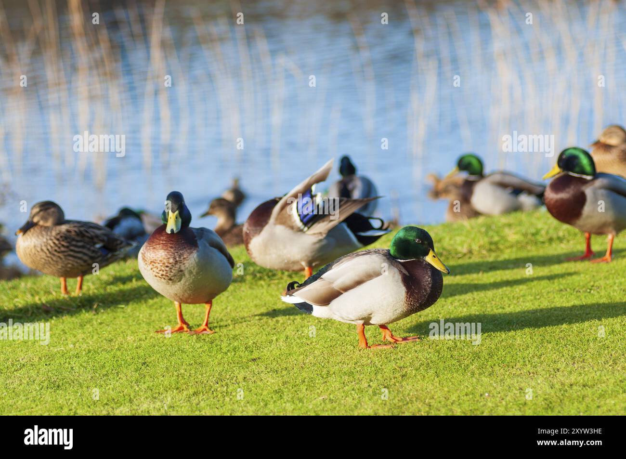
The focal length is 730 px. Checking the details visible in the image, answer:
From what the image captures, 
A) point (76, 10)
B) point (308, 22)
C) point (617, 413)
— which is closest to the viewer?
point (617, 413)

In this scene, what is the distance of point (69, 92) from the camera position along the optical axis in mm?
15961

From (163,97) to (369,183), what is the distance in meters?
5.02

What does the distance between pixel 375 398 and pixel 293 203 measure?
2.45 metres

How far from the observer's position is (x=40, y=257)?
623cm

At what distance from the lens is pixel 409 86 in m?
17.2

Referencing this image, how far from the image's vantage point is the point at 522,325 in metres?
4.81

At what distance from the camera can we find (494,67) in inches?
683

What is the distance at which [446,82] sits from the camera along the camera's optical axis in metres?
17.0

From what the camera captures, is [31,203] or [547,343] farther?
[31,203]

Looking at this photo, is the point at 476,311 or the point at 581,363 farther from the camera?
the point at 476,311

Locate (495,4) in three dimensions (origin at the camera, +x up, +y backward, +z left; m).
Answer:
(6.27, -20.44, -5.07)

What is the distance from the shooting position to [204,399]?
3.95m

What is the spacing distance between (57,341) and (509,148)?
32.2 ft

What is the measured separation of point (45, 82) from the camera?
16.3m

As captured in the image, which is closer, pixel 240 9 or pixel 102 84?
pixel 102 84

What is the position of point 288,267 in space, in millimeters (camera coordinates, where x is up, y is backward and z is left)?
(-320, -6184, 205)

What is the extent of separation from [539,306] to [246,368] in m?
2.19

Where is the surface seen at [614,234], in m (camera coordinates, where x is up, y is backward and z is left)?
(-0.05, -6.65, -2.73)

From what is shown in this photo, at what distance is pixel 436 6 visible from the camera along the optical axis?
21750 mm

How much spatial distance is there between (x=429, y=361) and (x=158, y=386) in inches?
61.9

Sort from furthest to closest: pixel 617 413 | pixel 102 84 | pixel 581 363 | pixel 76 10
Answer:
pixel 102 84, pixel 76 10, pixel 581 363, pixel 617 413

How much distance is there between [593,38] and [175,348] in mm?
13604
